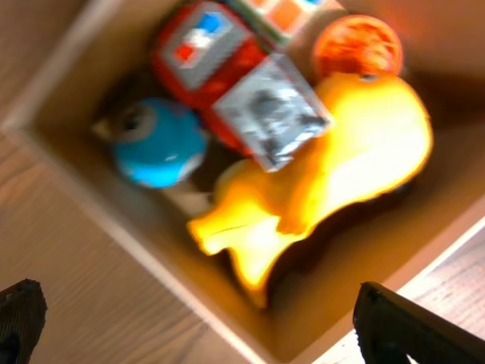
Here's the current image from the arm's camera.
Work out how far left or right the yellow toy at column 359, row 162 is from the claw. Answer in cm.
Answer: 8.0 to the right
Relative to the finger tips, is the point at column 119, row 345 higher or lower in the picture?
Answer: lower
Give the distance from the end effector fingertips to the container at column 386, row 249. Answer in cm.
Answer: 12.7
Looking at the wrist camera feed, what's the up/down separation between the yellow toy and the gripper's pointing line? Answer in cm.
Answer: 1.1 up
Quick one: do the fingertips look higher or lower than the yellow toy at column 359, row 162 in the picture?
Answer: lower
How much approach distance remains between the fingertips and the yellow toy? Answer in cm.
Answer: 7.6
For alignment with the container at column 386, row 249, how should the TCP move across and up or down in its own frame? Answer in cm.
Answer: 10.1 to the right / 3.5 down
